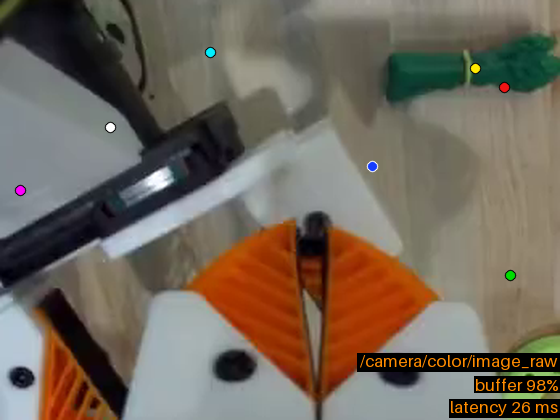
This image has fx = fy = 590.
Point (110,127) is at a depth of 18.2 centimeters.
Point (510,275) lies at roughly 38.7 centimeters from the camera.
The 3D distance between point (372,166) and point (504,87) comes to 9.2 centimeters.
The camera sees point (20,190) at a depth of 17.6 centimeters.
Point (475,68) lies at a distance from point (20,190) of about 25.7 centimeters.
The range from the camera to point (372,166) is 37.8 centimeters.
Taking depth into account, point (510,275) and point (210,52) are 24.4 centimeters apart.
